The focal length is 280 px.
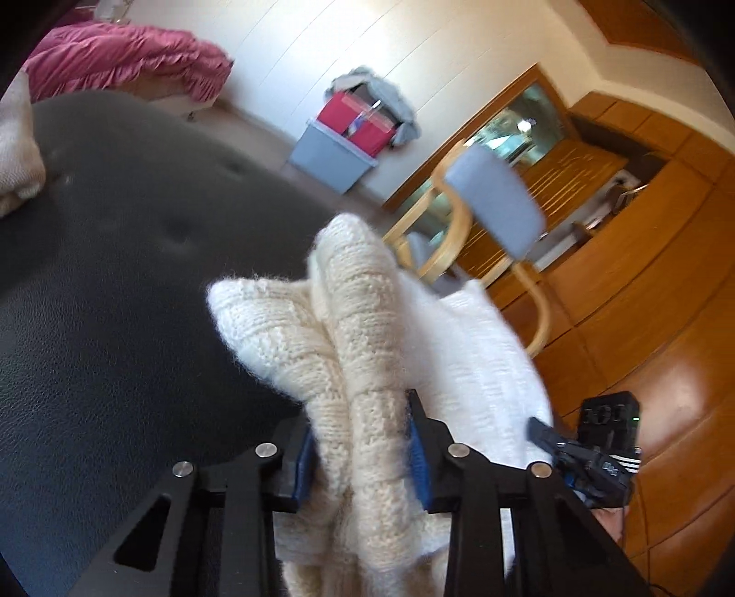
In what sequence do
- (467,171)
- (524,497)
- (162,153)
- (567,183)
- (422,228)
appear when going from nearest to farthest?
(524,497) < (162,153) < (467,171) < (567,183) < (422,228)

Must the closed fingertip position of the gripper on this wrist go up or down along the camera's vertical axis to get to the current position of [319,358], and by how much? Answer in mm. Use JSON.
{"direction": "up", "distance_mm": 21}

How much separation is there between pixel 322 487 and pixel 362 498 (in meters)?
0.014

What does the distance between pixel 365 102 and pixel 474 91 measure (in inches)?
40.90

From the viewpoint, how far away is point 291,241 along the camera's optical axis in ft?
0.940

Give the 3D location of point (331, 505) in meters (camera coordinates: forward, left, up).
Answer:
(0.082, 0.011, -0.064)

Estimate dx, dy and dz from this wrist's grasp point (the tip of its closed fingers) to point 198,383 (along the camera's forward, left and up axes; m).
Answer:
(0.014, 0.097, -0.003)

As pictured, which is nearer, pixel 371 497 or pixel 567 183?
pixel 371 497

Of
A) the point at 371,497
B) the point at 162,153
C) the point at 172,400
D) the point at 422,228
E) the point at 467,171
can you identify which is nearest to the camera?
the point at 371,497

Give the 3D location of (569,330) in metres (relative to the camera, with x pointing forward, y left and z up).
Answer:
(1.156, -1.057, -0.049)

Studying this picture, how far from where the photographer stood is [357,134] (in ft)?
5.411

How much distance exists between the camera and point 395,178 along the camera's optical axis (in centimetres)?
230.1

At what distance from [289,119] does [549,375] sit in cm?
258.6

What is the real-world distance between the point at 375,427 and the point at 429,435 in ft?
0.060

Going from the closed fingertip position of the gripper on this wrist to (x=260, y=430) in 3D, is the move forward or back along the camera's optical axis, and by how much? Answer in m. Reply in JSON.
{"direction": "forward", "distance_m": 0.024}

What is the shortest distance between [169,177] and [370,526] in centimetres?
32.6

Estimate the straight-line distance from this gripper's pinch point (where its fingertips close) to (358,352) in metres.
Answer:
0.037

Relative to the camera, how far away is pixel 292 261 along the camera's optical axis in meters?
0.269

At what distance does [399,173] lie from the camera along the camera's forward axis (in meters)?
2.264

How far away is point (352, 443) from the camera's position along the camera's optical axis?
90 mm

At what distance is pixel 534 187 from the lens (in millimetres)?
2056

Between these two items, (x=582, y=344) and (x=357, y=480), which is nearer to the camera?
(x=357, y=480)

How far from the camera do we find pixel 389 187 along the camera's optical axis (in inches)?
93.18

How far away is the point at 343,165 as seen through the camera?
184.3 cm

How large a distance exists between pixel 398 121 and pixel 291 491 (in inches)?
82.33

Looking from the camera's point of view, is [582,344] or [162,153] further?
[582,344]

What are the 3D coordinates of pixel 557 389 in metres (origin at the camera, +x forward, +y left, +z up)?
(1.094, -0.938, -0.329)
